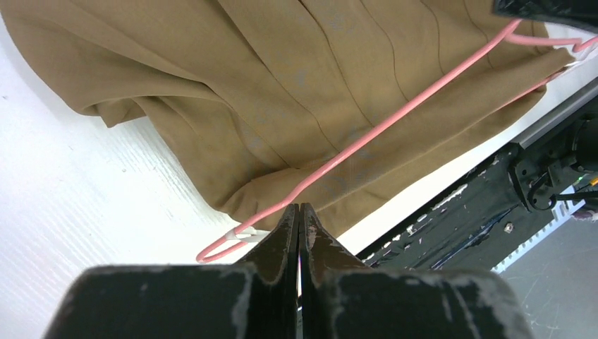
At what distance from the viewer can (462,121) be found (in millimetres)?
258

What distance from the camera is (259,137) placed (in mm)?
229

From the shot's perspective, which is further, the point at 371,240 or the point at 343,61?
the point at 371,240

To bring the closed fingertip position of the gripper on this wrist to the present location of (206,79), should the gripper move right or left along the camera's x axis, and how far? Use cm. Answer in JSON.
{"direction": "left", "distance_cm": 5.9}

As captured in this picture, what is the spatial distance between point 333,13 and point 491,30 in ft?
0.504

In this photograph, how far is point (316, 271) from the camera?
7.0 cm

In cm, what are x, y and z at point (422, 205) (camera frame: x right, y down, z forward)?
(12.3, 3.6, 31.4)

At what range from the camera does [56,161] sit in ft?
0.737

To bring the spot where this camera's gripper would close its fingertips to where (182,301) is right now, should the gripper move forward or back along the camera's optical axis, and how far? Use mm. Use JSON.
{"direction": "back", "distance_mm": 118}

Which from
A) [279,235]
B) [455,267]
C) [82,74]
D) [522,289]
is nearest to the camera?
[279,235]

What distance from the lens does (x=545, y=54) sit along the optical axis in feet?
0.846

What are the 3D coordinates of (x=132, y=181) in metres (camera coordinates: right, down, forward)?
(-0.136, 0.008, 0.240)

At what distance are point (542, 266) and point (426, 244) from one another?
0.575ft

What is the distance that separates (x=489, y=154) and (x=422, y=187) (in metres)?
0.087

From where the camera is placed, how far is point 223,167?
9.43 inches

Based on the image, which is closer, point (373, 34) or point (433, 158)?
point (373, 34)

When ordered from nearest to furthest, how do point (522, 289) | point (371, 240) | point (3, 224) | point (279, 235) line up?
point (279, 235), point (3, 224), point (371, 240), point (522, 289)

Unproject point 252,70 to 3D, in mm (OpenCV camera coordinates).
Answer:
(-37, -71, 216)

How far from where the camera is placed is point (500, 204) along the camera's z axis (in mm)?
337

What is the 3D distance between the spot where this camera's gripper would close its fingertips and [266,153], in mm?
102

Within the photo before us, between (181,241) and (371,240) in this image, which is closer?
(181,241)

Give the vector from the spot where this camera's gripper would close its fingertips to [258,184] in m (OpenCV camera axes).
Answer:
(-0.033, -0.008, 0.086)

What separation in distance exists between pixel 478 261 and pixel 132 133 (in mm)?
372

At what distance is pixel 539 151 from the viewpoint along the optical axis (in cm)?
32.7

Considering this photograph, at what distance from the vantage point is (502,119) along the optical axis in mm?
299

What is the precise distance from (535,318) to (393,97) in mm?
355

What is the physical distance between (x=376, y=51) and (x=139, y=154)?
0.666 ft
